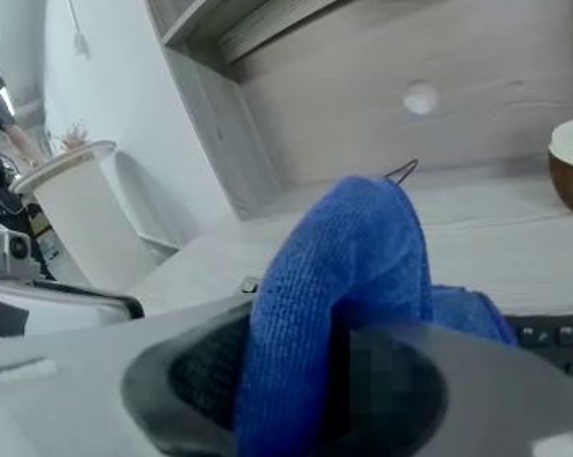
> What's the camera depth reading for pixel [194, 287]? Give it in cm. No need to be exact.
About 32 cm
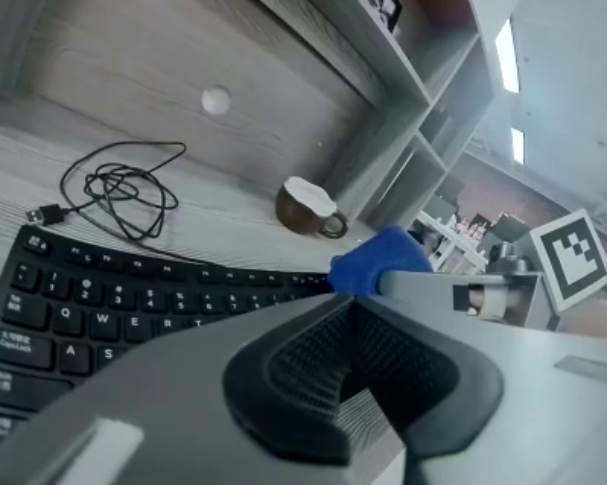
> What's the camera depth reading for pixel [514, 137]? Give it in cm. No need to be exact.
About 229 cm
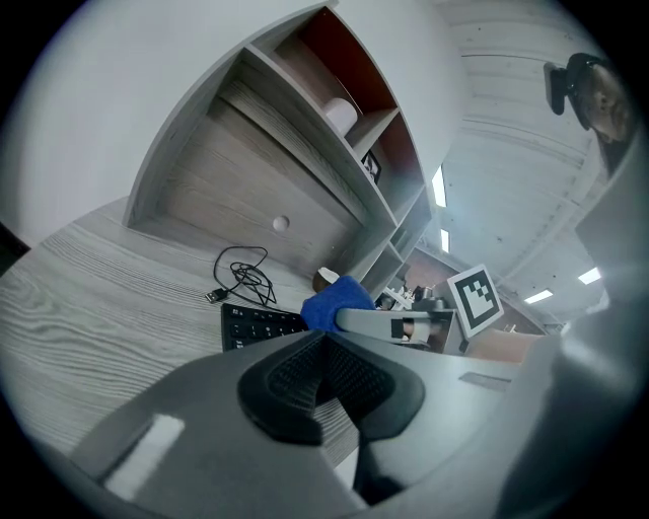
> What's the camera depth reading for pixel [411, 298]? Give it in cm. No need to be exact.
About 253 cm
